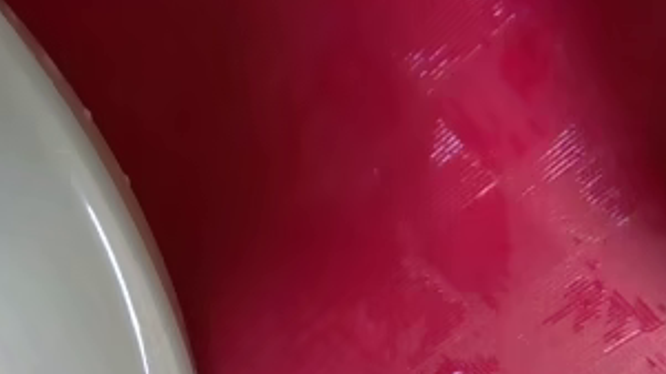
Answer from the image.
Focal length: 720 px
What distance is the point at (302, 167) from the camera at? 90 millimetres
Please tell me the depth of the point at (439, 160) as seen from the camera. 88 millimetres
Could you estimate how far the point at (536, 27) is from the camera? 84 millimetres
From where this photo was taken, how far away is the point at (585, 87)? 85 millimetres
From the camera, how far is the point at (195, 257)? 94 millimetres
